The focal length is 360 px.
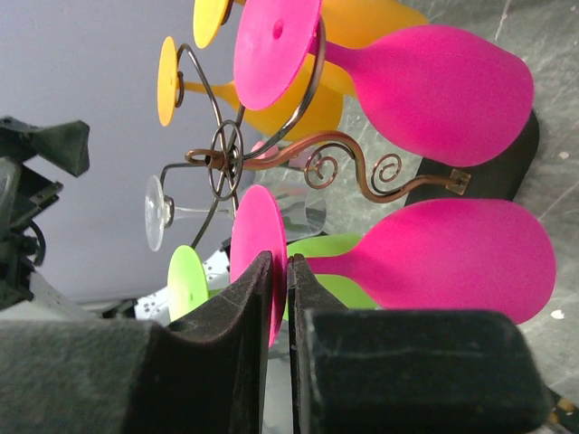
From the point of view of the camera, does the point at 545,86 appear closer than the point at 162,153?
Yes

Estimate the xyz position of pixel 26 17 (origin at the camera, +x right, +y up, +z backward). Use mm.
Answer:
(-451, 329, -590)

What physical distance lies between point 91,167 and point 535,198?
2.505 feet

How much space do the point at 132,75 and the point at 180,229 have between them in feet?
1.192

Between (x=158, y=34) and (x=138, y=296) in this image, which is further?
(x=138, y=296)

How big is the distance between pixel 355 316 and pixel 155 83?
0.801 metres

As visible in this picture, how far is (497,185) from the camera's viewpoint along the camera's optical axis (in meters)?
0.389

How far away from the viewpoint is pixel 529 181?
14.86 inches

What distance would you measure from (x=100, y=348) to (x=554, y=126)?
1.458ft

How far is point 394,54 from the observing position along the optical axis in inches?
7.48

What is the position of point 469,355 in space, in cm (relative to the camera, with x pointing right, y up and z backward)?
(1.7, -1.4, -3.5)

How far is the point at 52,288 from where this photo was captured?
1.681ft

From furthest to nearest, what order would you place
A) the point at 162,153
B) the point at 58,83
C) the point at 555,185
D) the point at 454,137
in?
the point at 162,153 > the point at 58,83 > the point at 555,185 > the point at 454,137

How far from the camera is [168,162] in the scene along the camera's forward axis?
80.0 centimetres

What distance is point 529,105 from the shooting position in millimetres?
218

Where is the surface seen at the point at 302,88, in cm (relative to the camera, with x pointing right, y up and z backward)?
(0.6, 12.3, -34.7)

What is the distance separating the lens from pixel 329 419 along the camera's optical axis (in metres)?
0.033

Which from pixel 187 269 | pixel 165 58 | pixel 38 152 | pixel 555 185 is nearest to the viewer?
pixel 187 269

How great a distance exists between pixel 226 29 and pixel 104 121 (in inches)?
12.63

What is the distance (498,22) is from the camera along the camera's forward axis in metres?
0.409

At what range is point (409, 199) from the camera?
486mm

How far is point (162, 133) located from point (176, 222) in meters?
0.222

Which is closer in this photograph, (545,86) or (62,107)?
(545,86)
